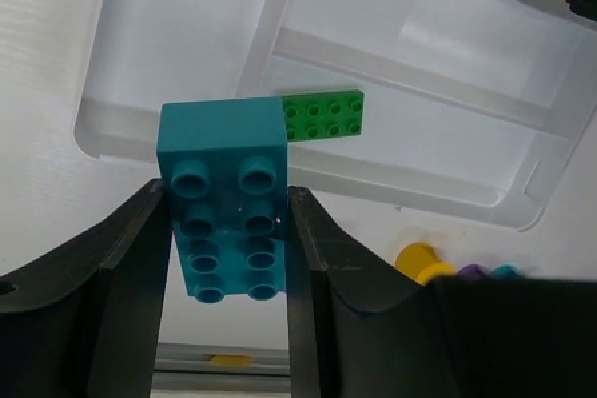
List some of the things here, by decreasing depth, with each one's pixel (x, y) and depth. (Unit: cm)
1. small teal toy: [509, 271], 48.7 cm
2. purple toy: [472, 270], 47.3 cm
3. green toy brick: [327, 115], 36.6 cm

